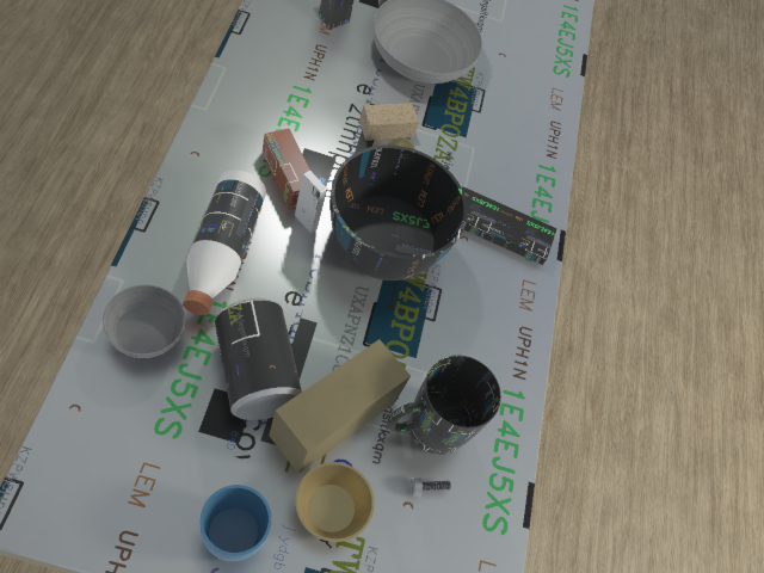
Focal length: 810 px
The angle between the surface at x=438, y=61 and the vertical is 90°.
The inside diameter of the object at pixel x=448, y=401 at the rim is 0.077 m.
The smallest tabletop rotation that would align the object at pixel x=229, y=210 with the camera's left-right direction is 78°.
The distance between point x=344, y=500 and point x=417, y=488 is 0.076 m.
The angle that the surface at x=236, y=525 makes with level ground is 0°.
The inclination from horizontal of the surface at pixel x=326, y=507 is 0°.
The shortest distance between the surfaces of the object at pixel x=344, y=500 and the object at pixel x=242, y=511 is 0.029 m.
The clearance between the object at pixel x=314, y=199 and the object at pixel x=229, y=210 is 0.038 m.
